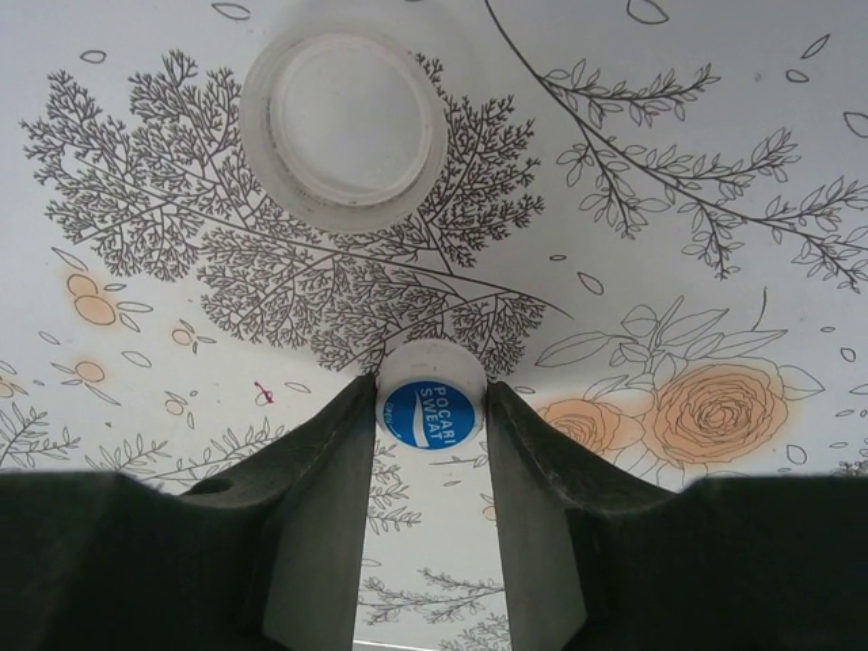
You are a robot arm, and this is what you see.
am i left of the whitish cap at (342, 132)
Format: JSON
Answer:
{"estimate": false}
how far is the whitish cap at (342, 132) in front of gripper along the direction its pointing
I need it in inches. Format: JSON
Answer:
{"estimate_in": 1.0}
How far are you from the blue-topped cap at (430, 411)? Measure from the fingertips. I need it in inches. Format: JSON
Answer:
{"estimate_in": 0.4}
